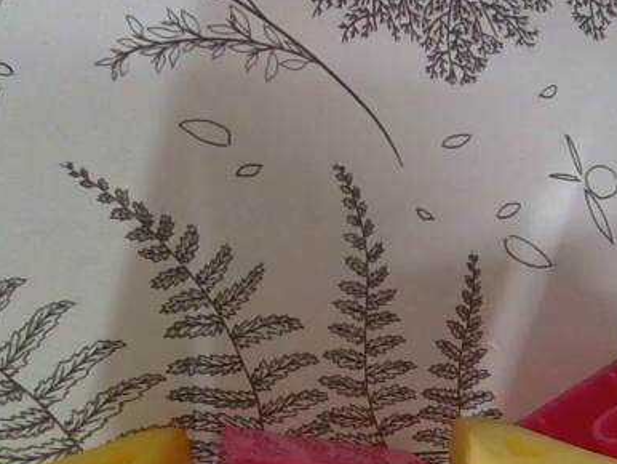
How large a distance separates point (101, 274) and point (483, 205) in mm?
66

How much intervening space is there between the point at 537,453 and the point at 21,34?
98 millimetres

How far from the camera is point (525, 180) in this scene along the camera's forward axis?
11.3 centimetres

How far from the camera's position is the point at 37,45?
0.099 meters

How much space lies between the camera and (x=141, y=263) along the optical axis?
0.322 ft

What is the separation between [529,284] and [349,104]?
4.5 centimetres

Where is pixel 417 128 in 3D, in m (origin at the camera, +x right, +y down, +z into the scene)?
(0.019, -0.018, 0.110)

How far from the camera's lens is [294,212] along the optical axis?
0.341 feet

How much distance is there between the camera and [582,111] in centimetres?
11.7

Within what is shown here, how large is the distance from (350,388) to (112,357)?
0.038 metres

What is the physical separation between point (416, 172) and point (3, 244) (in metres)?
0.068

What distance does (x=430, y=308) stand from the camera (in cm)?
10.7

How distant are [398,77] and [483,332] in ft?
0.154

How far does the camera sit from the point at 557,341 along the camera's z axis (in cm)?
11.0

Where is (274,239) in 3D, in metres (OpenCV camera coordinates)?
(-0.006, 0.001, 0.103)

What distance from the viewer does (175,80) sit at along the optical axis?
0.336ft

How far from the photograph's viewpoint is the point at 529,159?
0.114 metres

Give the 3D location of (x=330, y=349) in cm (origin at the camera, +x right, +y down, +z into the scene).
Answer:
(0.4, 1.9, 10.2)
